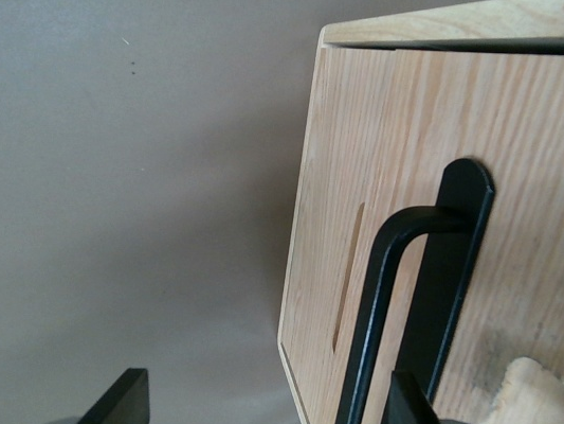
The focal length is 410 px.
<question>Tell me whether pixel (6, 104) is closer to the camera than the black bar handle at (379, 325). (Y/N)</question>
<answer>N.</answer>
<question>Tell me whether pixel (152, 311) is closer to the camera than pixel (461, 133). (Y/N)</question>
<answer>N.</answer>
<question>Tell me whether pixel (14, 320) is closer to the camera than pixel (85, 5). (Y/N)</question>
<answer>N.</answer>
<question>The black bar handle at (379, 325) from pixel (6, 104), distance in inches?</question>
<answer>12.8</answer>
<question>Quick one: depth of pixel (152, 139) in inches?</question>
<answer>14.1</answer>
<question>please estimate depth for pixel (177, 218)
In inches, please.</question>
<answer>15.3</answer>
